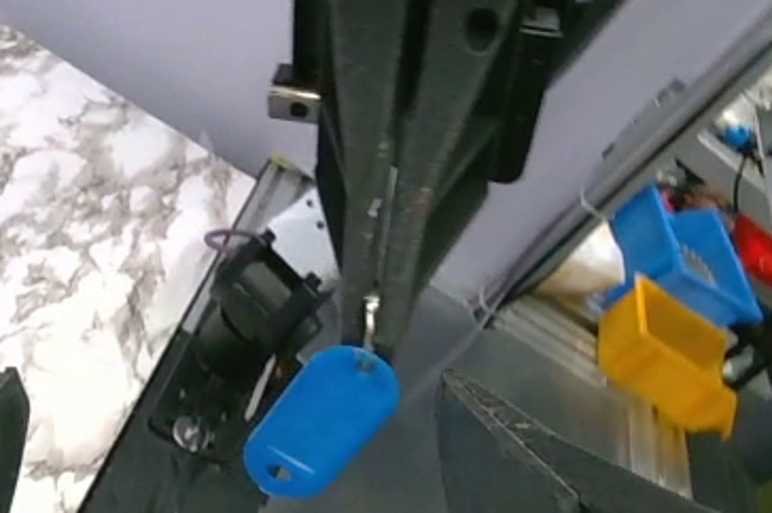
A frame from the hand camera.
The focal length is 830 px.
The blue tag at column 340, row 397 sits 19 cm from the camera.
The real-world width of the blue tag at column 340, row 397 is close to 2 cm.
